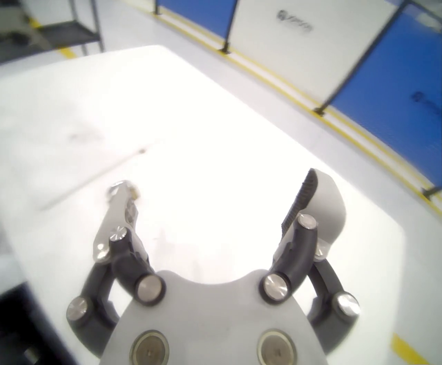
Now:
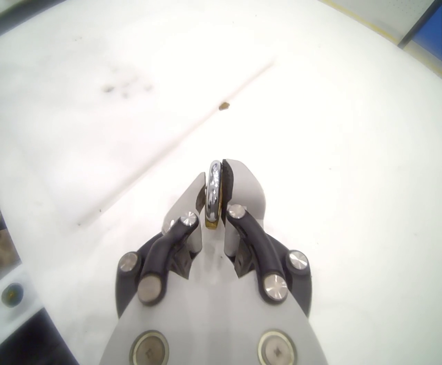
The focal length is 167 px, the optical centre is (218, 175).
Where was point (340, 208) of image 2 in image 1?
[195, 207]
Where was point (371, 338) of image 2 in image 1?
[199, 275]
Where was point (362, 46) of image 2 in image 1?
[239, 121]
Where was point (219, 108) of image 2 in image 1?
[139, 152]
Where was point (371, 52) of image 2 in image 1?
[243, 124]
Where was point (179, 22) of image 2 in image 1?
[127, 98]
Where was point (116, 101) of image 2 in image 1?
[77, 143]
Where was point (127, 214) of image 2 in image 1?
[72, 205]
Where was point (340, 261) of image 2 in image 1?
[188, 233]
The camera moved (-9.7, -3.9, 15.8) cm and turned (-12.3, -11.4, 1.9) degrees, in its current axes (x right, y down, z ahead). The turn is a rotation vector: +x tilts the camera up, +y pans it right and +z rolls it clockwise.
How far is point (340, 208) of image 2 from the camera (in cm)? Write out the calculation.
In image 1: (195, 207)
Lens distortion: too large to triangulate
Depth by eye ≈ 15.5 cm
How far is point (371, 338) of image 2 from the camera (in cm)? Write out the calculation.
In image 1: (199, 275)
Lens distortion: too large to triangulate
Depth by eye ≈ 11.7 cm
